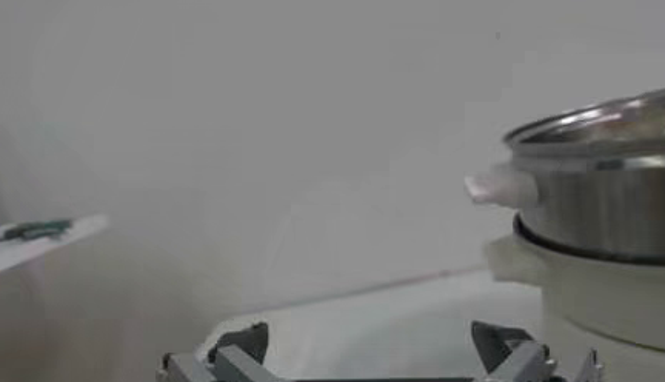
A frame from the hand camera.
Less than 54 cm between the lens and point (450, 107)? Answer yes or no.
no
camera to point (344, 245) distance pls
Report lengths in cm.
77.3 cm
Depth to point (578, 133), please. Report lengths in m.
0.474 m
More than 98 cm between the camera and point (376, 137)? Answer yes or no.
no
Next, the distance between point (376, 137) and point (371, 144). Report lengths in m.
0.011 m
